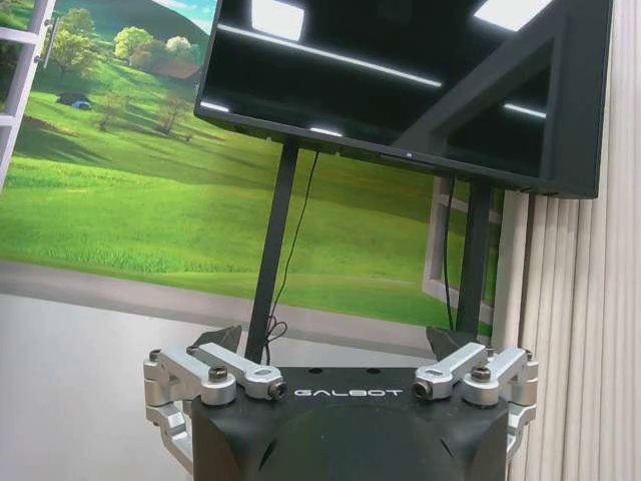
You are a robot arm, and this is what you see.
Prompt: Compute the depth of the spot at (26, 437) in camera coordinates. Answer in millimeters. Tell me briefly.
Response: Around 966mm.

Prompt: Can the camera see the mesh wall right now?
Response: No

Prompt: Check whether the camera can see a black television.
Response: Yes

